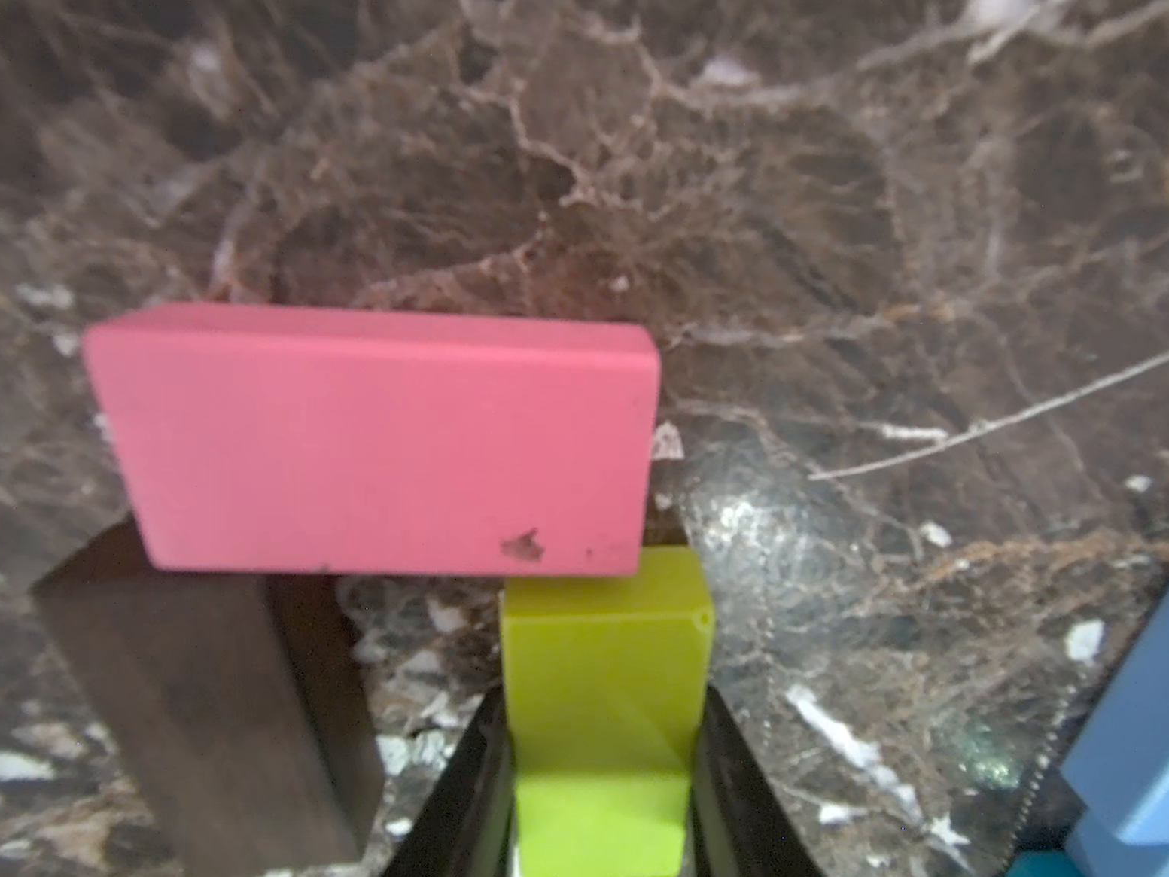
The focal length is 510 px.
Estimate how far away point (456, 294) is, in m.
0.063
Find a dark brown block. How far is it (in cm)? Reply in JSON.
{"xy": [214, 670], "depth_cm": 6.6}
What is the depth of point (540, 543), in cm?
6.0
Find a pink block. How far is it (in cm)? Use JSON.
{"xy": [325, 441], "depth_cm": 5.4}
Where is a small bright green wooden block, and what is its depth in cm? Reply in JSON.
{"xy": [606, 642], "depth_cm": 7.0}
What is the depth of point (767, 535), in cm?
8.0
